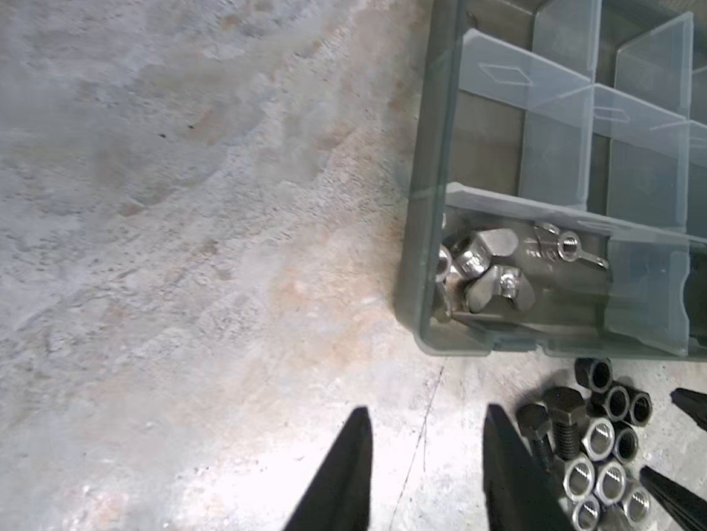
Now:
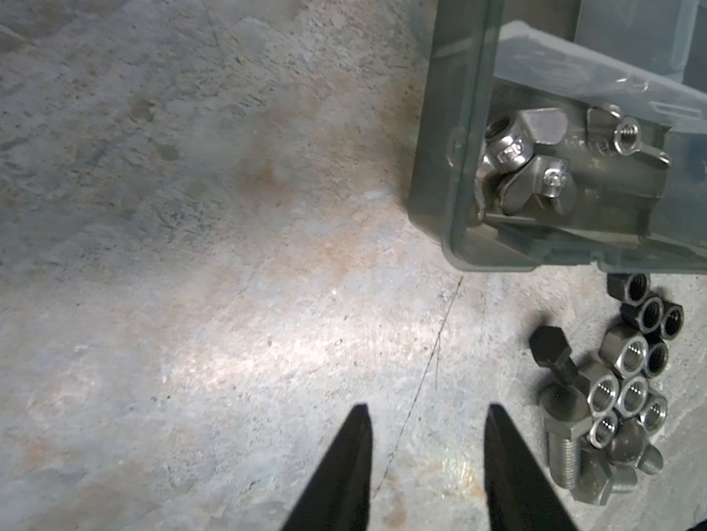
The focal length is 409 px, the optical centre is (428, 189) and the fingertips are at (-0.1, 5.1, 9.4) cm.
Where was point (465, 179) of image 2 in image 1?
[429, 287]
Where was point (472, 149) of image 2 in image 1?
[432, 265]
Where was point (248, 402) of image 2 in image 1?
[267, 476]
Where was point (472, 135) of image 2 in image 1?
[431, 255]
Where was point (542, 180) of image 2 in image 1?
[500, 284]
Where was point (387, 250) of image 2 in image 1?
[380, 344]
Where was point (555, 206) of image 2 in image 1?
[516, 304]
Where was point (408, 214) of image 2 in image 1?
[395, 315]
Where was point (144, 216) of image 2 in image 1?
[204, 321]
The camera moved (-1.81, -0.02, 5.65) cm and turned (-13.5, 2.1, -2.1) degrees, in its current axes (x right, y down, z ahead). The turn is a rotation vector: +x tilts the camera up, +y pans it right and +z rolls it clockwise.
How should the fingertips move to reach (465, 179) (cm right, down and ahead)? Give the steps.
Match in image 1: (429, 287)
Lens distortion: small
Corrected for the turn = (429, 287) rotated by (13.5, -2.1, 2.1) degrees = (412, 189)
Shift in x = 412 - 465 = -53 px
Pixels from centre = 412 - 428 = -16 px
Depth = (focal length * move right - pixels from centre * move ahead) / shift = (409 * (-1.81) - (-16) * 5.65) / (-53) = (-740.29 - (-90.4)) / (-53) = -649.89 / (-53) = 12.3 cm
Right of the camera = (x - centre x) * depth / focal length = (465 - 428) * 12.3 / 409 = 1.1 cm
Down from the camera = (y - centre y) * depth / focal length = (179 - 189) * 12.3 / 409 = -0.3 cm
Offset = (right, down, depth) - fingertips = (1.1, -0.3, 12.3) - (-0.1, 5.1, 9.4) = (1.2, -5.4, 2.9) cm
Between the fingers? no
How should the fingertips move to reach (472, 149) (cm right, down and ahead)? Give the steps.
Match in image 1: (432, 265)
Lens distortion: small
Corrected for the turn = (432, 265) rotated by (13.5, -2.1, 2.1) degrees = (416, 168)
Shift in x = 416 - 472 = -56 px
Pixels from centre = 416 - 428 = -12 px
Depth = (focal length * move right - pixels from centre * move ahead) / shift = (409 * (-1.81) - (-12) * 5.65) / (-56) = (-740.29 - (-67.8)) / (-56) = -672.49 / (-56) = 12.0 cm
Right of the camera = (x - centre x) * depth / focal length = (472 - 428) * 12.0 / 409 = 1.3 cm
Down from the camera = (y - centre y) * depth / focal length = (149 - 189) * 12.0 / 409 = -1.2 cm
Offset = (right, down, depth) - fingertips = (1.3, -1.2, 12.0) - (-0.1, 5.1, 9.4) = (1.4, -6.3, 2.6) cm
Between the fingers? no
